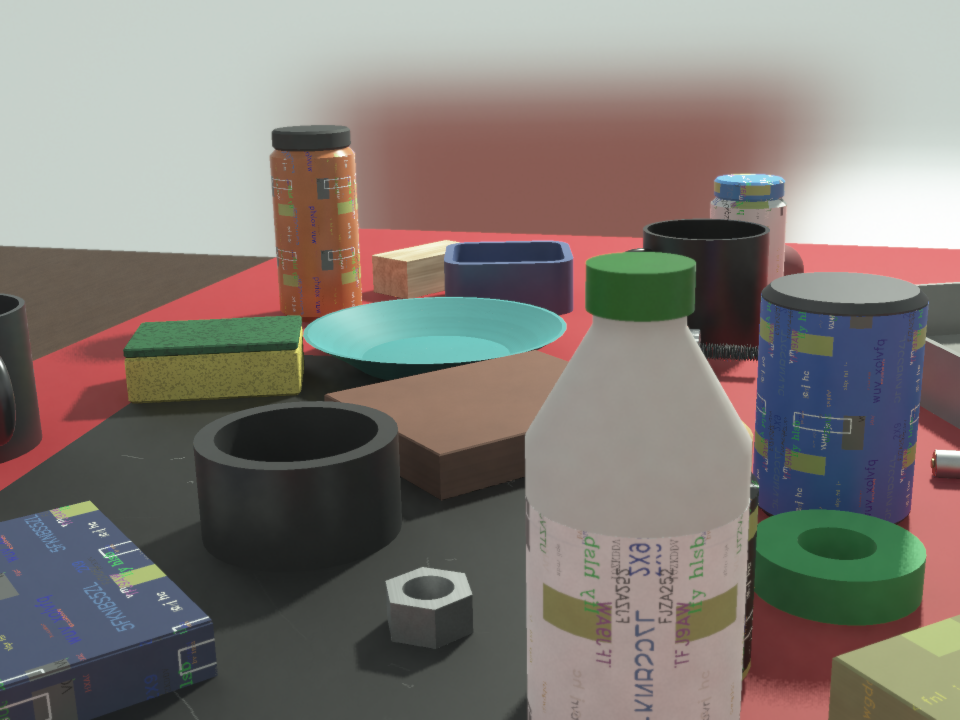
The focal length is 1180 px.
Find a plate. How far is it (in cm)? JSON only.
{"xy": [431, 333], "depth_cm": 88.7}
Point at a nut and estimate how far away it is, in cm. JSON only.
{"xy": [429, 615], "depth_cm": 45.0}
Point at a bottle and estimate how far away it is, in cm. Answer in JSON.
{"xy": [636, 513], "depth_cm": 31.0}
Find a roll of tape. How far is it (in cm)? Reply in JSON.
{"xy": [835, 582], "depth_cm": 46.2}
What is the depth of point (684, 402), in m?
0.314
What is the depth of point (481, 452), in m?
0.600
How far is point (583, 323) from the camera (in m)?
0.929
